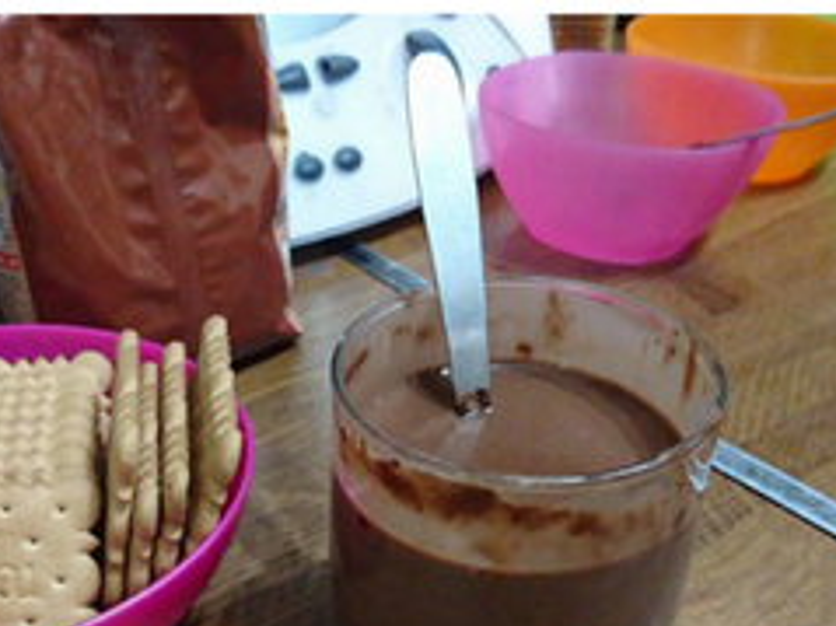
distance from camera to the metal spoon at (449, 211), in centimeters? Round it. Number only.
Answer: 30
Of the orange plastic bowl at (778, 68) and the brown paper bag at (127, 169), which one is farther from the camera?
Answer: orange plastic bowl
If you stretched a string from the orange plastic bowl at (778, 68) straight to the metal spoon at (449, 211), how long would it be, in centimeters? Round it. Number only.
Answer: 38
